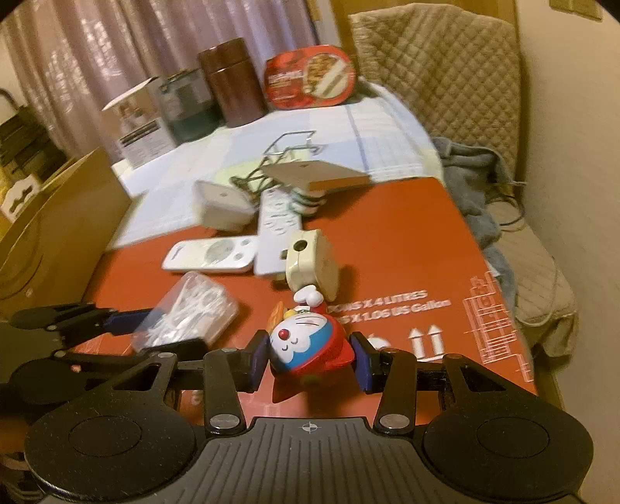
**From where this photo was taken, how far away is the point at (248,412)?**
Depth: 176 mm.

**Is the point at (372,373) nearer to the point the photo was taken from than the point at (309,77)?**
Yep

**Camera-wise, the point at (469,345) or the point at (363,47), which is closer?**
I'd say the point at (469,345).

